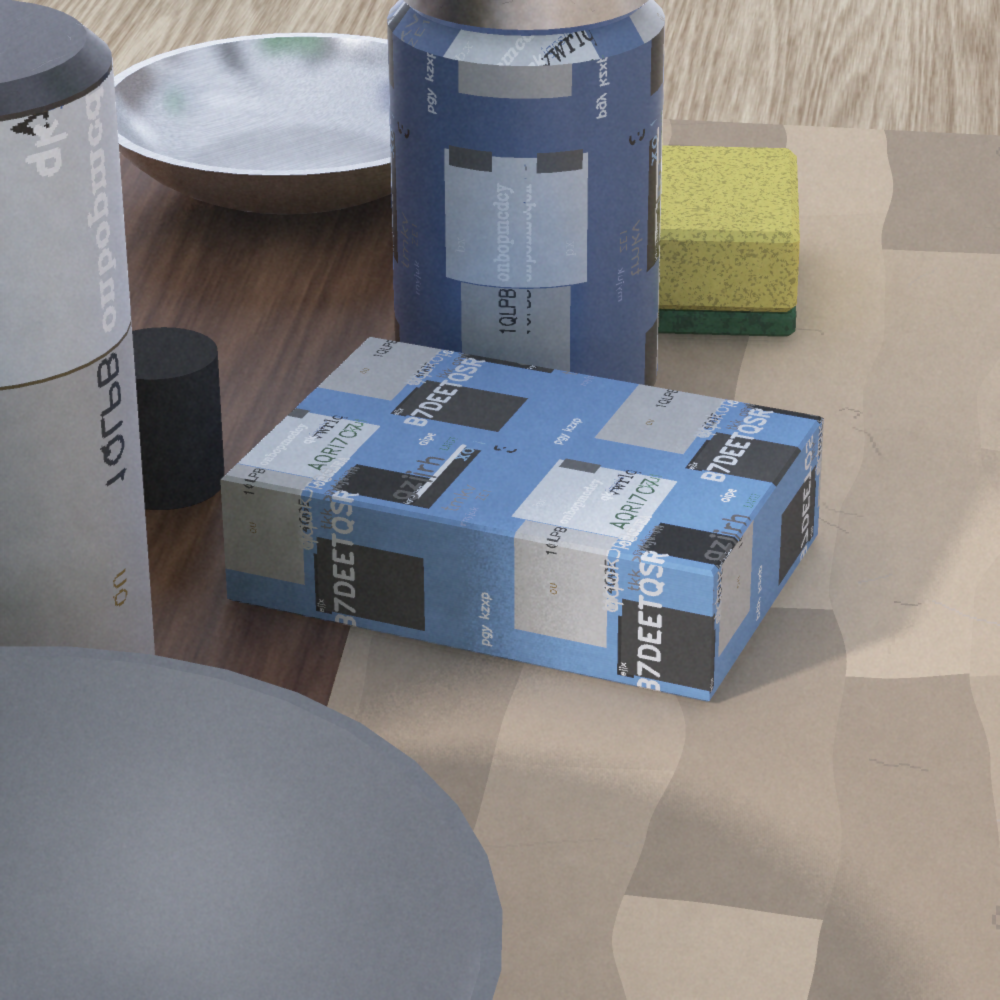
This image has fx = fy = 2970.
Query: Please tell me the depth of the cap seen at <178, 416> as seen from the camera. Give it in mm.
Result: 626mm.
Query: The box seen at <527, 514> or the bowl seen at <263, 121>, which one's closer?
Result: The box.
Query: Which of these two is further from the camera: the surface at <3, 102>, the surface at <384, 316>?
Result: The surface at <384, 316>.
Query: What is the distance between the camera and the surface at <124, 551>? Give it in mm.
Result: 537mm.
Query: How far away from the viewer does the surface at <189, 847> sit? Give it in mm.
Result: 484mm.
